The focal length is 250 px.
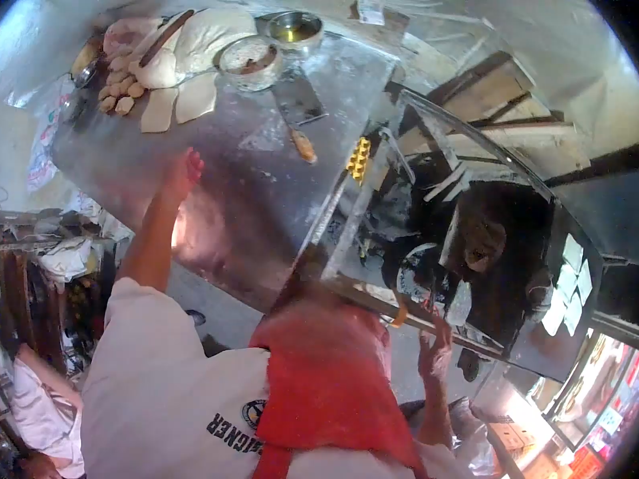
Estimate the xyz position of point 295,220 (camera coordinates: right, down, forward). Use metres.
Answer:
(-0.056, -0.044, 0.559)

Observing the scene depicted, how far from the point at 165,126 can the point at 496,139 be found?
0.986m

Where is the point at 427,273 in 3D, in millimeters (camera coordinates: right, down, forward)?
(552, 172, 1164)

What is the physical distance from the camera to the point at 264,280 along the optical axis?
1.846 feet

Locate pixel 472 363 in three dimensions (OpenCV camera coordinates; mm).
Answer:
(961, 754, 1155)

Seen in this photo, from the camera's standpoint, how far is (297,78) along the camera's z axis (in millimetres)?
547

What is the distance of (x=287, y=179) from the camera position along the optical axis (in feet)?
1.829

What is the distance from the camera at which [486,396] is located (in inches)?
51.40

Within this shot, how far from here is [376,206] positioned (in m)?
1.188

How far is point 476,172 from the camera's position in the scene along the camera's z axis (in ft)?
2.463

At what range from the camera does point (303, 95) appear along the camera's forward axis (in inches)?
21.58

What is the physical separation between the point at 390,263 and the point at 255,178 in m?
0.867

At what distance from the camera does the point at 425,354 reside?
17.94 inches

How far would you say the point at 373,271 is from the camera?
3.999 ft

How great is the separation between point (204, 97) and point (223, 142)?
0.573 ft

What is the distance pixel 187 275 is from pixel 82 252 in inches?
25.33

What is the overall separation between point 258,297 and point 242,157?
1.139ft
